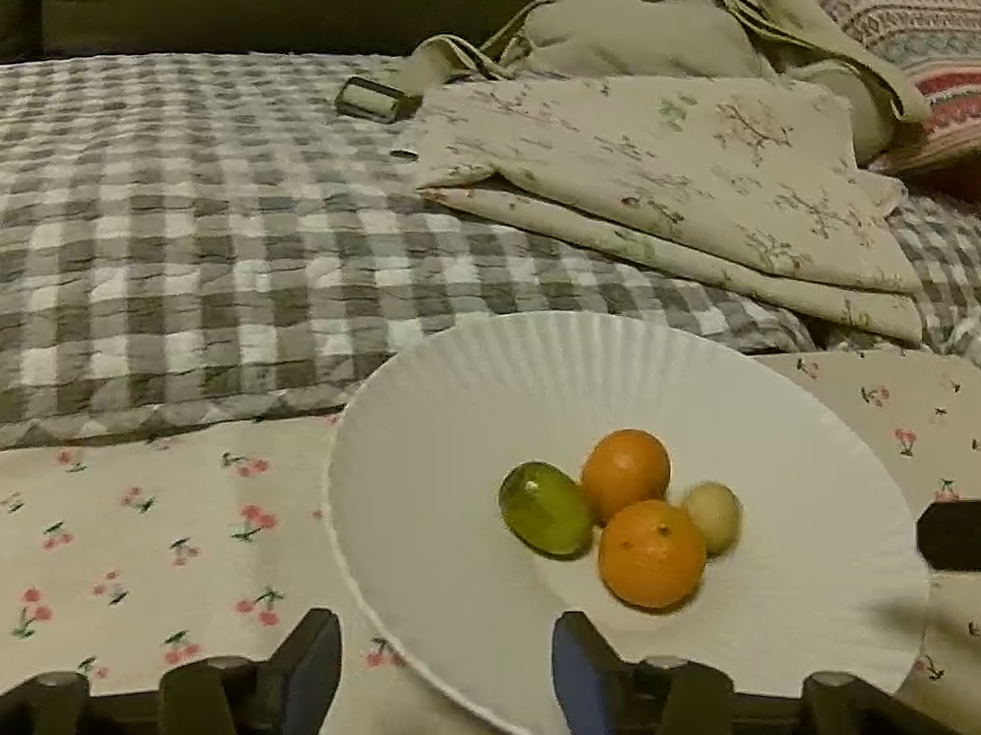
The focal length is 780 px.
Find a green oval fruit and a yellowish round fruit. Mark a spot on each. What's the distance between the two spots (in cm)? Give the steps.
Green oval fruit: at (540, 504), depth ≈ 26.2 cm
Yellowish round fruit: at (713, 509), depth ≈ 26.4 cm
Gap in the image plane ≈ 6.3 cm
Depth gap = 26.4 - 26.2 = 0.2 cm
Straight-line distance = √(gap in the image plane² + depth gap²) = √(6.3² + 0.2²) = 6.3 cm
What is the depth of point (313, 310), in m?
0.32
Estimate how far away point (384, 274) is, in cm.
33.6
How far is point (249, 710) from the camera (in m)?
0.10
